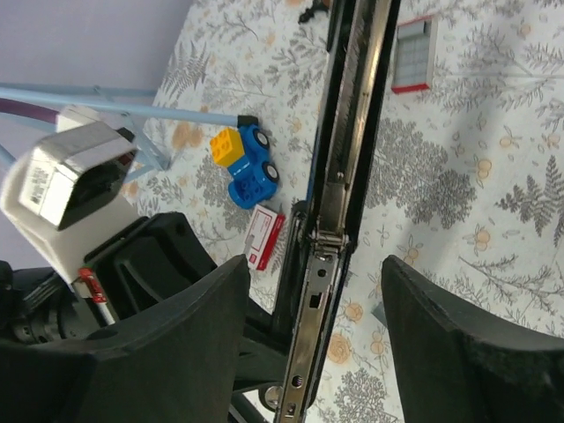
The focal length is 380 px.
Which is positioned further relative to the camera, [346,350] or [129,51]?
[129,51]

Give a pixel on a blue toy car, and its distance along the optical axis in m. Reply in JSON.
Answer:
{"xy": [248, 168], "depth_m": 0.444}

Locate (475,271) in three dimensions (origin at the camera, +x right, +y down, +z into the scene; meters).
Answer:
(0.156, 0.049, 0.293)

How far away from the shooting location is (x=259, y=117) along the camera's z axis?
492 mm

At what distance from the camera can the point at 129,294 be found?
197 millimetres

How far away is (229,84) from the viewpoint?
0.546 meters

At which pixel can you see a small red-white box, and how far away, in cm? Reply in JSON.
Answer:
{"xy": [263, 236], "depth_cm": 43.0}

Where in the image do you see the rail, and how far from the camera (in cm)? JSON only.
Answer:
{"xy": [320, 292], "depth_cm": 17.3}

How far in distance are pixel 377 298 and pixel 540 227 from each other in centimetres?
14.7

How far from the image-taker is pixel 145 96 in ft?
2.199

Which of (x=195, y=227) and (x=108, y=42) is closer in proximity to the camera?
(x=195, y=227)

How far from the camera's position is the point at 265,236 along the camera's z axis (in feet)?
1.406

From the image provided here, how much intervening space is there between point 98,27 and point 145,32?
0.075 m

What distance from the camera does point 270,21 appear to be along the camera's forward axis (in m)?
0.513

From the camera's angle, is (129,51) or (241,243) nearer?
(241,243)

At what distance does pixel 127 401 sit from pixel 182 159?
553mm

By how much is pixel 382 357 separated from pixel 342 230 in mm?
220

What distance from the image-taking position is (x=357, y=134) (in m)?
0.147

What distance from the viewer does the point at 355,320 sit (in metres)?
0.356

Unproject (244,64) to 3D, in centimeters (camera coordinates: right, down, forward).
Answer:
(-5.0, -20.2, 53.2)
